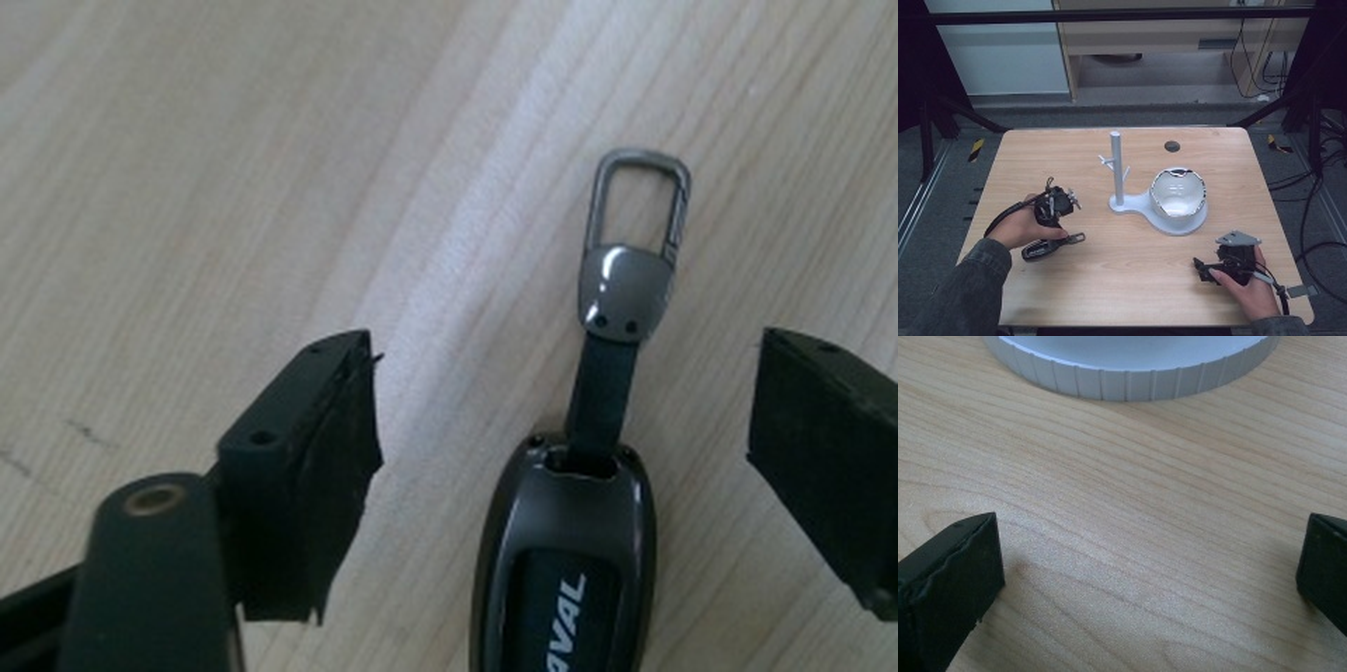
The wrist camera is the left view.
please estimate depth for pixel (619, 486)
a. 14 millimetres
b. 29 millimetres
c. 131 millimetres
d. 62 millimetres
c. 131 millimetres
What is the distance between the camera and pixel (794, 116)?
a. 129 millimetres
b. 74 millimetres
a. 129 millimetres
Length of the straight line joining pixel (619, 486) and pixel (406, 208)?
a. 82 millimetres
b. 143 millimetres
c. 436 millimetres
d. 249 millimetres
a. 82 millimetres
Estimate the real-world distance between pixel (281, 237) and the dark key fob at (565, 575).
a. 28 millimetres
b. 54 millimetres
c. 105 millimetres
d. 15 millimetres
c. 105 millimetres
